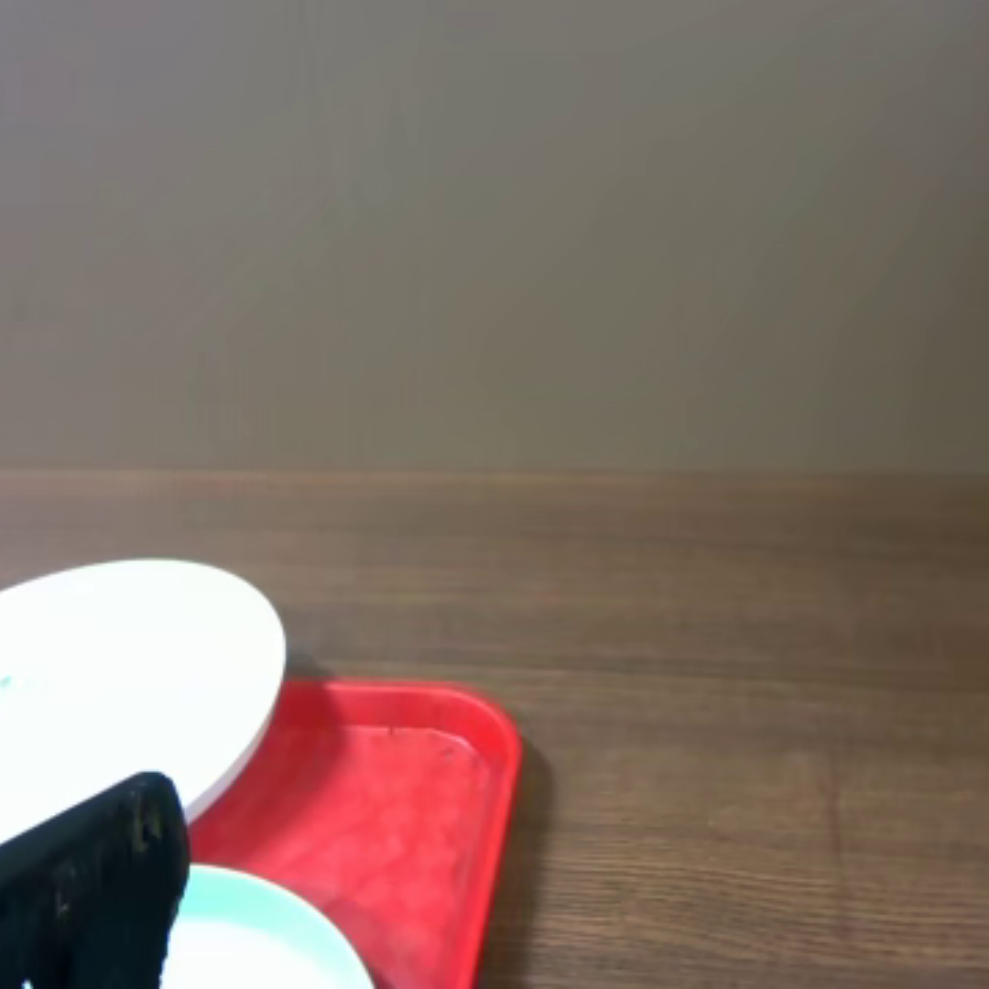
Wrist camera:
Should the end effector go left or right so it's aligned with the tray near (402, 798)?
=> left
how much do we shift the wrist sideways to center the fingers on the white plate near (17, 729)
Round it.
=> left by 25 centimeters
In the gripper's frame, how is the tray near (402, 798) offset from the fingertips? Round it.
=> left by 8 centimeters, down by 18 centimeters, forward by 19 centimeters
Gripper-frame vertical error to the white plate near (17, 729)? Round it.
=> down by 18 centimeters
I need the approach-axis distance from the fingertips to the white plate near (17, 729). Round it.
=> approx. 23 centimeters
